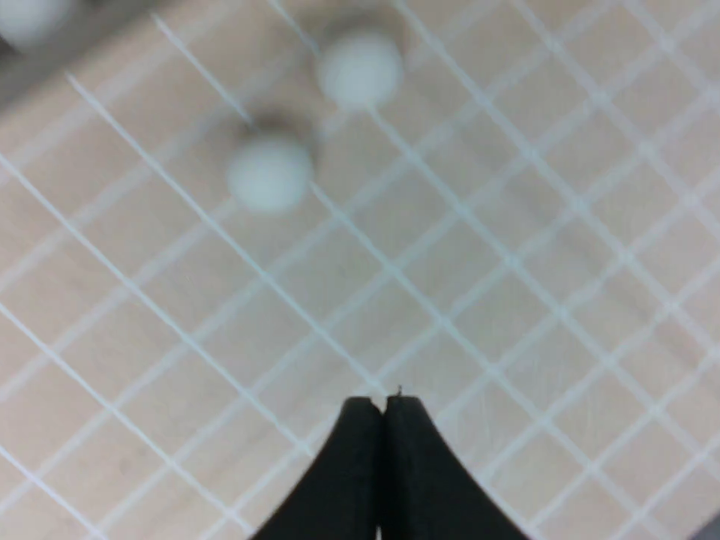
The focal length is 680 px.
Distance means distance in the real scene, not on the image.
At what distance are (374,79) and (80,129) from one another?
143mm

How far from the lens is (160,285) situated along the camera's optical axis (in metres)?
0.324

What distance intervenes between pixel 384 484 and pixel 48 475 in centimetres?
27.1

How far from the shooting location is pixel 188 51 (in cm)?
32.9

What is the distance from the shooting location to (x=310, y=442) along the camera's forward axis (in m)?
0.336

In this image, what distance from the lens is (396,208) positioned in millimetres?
342

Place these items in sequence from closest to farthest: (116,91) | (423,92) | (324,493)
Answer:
(324,493)
(116,91)
(423,92)

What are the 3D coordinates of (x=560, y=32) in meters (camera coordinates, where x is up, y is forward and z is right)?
(0.125, 0.359, 0.106)

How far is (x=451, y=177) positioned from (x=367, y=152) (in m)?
0.045

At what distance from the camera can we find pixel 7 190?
12.39 inches

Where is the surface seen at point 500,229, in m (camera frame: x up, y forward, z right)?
(0.021, 0.350, 0.073)

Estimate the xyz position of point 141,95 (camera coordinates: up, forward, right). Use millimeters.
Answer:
(83, 325, -104)

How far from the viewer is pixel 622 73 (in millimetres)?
363

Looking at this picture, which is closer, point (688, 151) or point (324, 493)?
point (324, 493)

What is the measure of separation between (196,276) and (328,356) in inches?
2.97

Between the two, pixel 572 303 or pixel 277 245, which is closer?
pixel 277 245

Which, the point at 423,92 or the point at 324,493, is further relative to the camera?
the point at 423,92

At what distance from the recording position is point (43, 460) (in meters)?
0.316

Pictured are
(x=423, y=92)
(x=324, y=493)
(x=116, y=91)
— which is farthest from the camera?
(x=423, y=92)

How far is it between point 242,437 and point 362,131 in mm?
163

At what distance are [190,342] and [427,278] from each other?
12.1 centimetres

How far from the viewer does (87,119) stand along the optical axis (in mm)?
321

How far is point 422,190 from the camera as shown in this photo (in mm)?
344
